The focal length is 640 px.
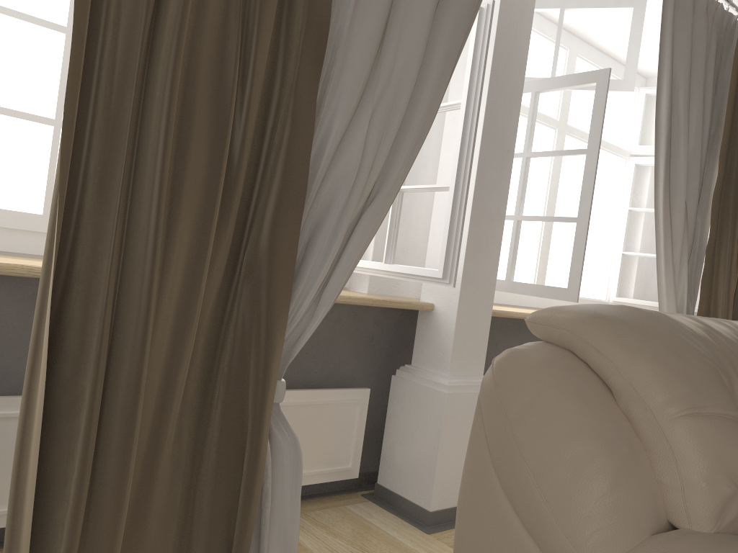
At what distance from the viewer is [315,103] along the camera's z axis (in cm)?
138

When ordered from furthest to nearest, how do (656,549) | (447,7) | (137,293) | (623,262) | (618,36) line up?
(623,262) > (618,36) > (447,7) > (137,293) > (656,549)

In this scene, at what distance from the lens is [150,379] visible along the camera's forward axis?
47.1 inches

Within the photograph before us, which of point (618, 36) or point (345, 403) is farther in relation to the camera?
point (618, 36)

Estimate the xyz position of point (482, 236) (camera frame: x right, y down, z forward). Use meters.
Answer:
(0.43, -0.15, 2.41)

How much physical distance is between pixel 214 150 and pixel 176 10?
0.25 metres

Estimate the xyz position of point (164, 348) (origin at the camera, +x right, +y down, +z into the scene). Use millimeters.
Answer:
(-392, 138, 1227)

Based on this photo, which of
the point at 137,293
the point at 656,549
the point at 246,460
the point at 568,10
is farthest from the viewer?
the point at 568,10

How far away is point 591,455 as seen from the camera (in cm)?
112

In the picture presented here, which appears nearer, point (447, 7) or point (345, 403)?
point (447, 7)

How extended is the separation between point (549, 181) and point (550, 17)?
2.73 feet

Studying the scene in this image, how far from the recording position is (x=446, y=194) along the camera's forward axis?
2.46 metres

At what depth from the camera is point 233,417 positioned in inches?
53.6

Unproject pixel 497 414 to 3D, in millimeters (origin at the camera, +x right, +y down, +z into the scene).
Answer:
(255, 274, 1269)

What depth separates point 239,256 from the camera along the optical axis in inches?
55.5

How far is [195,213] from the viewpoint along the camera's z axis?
48.6 inches

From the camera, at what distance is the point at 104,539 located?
3.73ft

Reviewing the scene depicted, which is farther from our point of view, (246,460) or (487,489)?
(246,460)

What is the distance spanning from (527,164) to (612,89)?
0.50 metres

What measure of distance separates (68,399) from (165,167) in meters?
0.45

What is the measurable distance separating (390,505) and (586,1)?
230 centimetres

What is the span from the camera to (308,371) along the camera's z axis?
2.41m

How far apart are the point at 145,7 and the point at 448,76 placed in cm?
85
